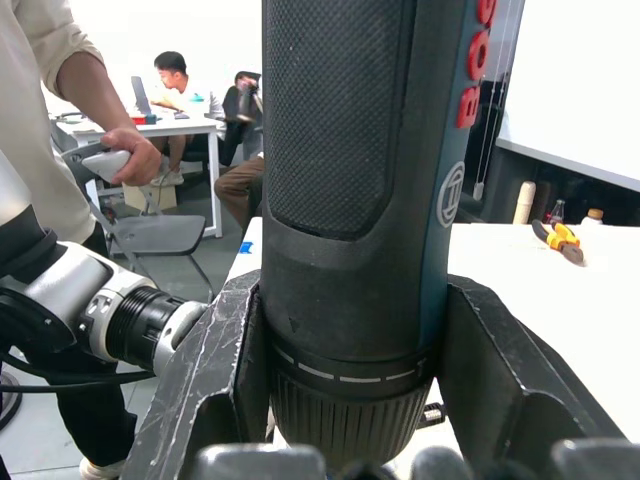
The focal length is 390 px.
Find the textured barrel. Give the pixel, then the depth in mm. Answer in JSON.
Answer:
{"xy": [360, 200], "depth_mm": 62}

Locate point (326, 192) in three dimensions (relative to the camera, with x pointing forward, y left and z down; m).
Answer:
(0.063, -0.001, -0.007)

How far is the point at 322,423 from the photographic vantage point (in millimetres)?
80

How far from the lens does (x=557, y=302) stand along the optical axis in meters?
0.486

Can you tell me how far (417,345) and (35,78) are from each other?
0.736 m

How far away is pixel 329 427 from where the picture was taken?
0.080m

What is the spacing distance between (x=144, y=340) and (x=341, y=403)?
0.737 ft

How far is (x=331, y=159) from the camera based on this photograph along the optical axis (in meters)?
0.062

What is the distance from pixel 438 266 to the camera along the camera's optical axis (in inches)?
2.76

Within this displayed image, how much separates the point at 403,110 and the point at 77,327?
0.930ft

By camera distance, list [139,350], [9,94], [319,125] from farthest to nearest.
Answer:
[9,94]
[139,350]
[319,125]

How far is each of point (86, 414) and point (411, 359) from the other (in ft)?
3.283

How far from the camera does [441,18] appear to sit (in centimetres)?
5.6

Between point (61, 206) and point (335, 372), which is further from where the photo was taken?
point (61, 206)

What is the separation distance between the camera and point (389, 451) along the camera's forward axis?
0.085 m

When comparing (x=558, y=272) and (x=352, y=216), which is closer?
(x=352, y=216)

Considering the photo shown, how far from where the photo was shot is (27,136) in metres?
0.581

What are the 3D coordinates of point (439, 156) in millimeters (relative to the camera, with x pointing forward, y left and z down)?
(62, -19, -13)
